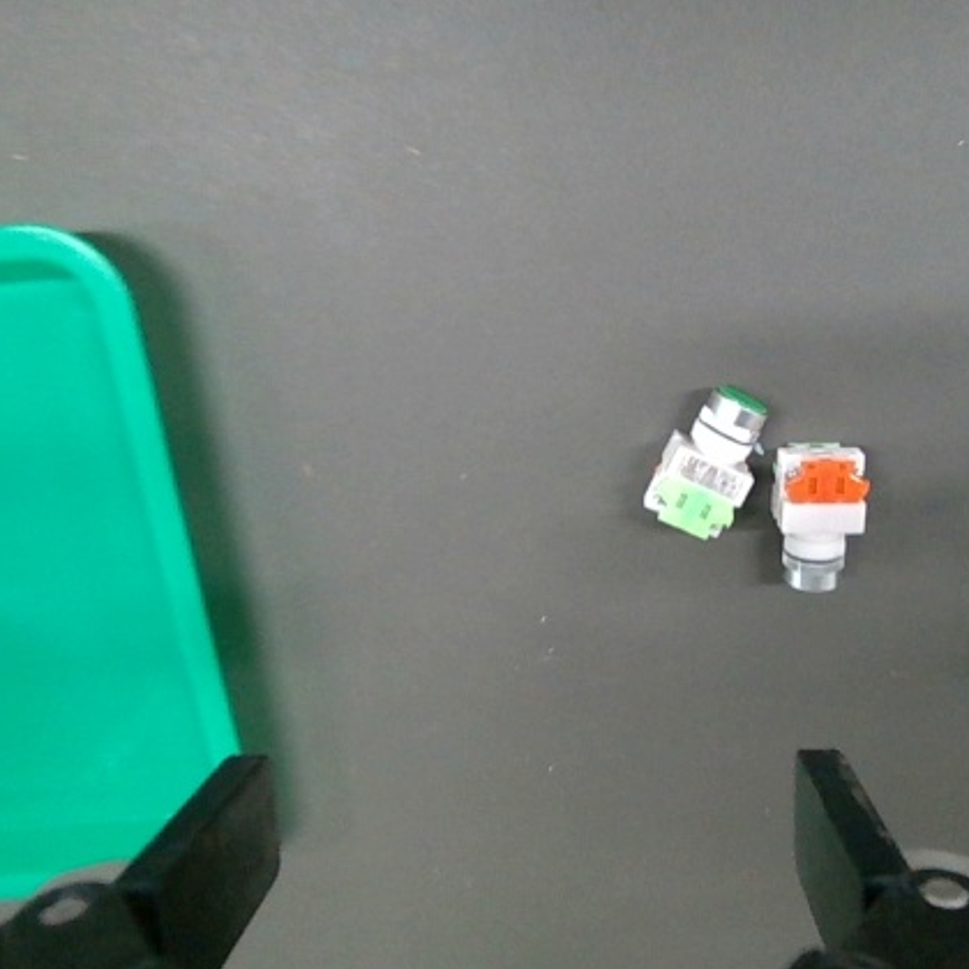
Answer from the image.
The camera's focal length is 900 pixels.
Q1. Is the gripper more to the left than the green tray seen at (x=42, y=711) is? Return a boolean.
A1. false

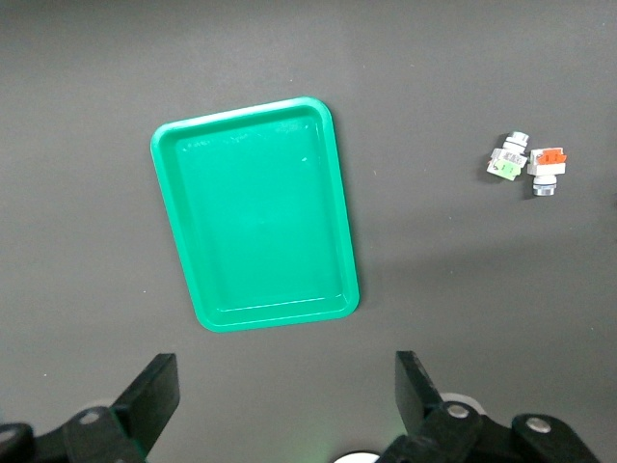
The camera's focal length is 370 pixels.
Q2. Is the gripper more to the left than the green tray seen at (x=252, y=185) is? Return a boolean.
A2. false

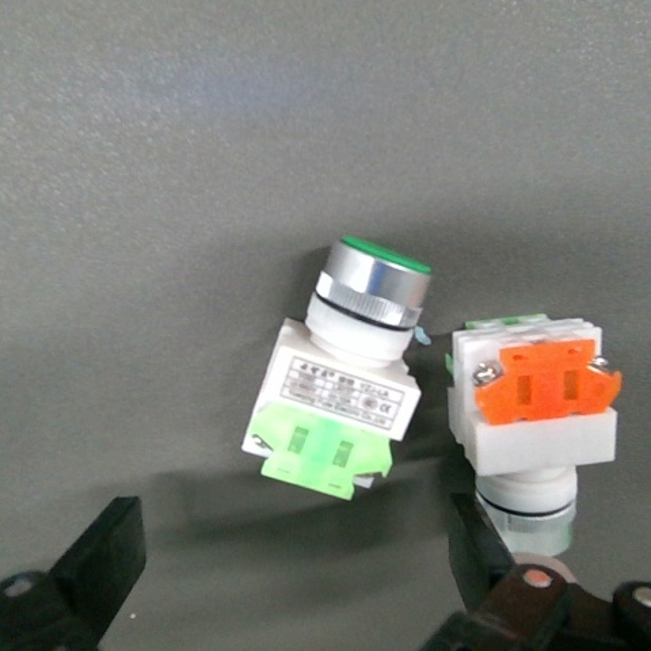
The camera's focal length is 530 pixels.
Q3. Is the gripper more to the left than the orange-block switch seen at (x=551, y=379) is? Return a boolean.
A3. true

